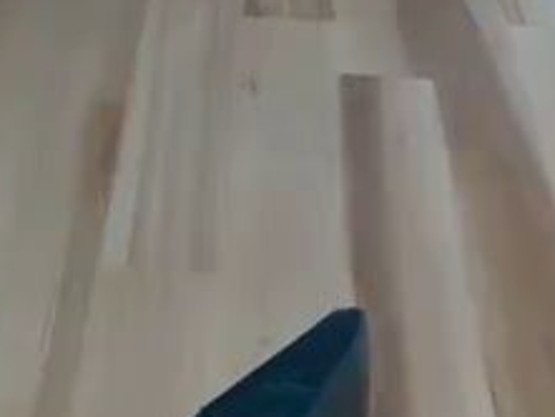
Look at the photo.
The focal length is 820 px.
- estimated depth of the spot at (430, 3): 42 cm
- less depth (the spot at (259, 141) vs the spot at (192, 307)): the spot at (192, 307)
- camera-to-spot at (136, 320) distance: 28 cm
- depth reading for the spot at (428, 242): 31 cm
